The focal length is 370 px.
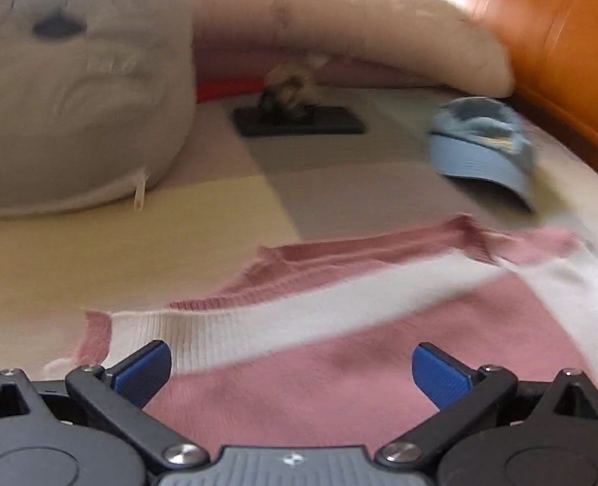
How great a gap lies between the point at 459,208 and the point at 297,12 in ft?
1.180

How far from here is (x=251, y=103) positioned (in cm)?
49.1

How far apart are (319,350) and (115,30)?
0.341 metres

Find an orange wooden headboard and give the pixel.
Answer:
(596,51)

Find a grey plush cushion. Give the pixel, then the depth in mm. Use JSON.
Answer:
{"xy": [58, 105], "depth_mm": 252}

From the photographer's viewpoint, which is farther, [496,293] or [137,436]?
[496,293]

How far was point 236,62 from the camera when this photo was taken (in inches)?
19.63

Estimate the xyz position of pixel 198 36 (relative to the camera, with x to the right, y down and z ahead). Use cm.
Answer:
(-13.5, -28.2, 43.6)

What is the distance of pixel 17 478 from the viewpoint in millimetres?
40

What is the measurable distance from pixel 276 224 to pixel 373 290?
10.2cm

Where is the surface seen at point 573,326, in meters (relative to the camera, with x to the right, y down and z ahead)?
(0.215, 0.062, 0.227)

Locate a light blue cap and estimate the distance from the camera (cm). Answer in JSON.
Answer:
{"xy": [481, 145], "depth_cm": 41.9}

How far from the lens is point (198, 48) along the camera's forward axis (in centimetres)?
45.4

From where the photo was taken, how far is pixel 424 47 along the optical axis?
0.586 meters

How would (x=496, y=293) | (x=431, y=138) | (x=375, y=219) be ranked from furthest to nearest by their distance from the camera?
(x=431, y=138) > (x=375, y=219) > (x=496, y=293)

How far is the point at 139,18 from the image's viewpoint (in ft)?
0.980

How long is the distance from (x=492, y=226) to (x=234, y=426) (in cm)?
31.6

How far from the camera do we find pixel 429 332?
21.6cm

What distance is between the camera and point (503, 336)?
0.221 metres

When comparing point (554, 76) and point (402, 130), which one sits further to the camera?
point (554, 76)

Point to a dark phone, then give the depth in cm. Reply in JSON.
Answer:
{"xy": [299, 126], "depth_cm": 42.6}
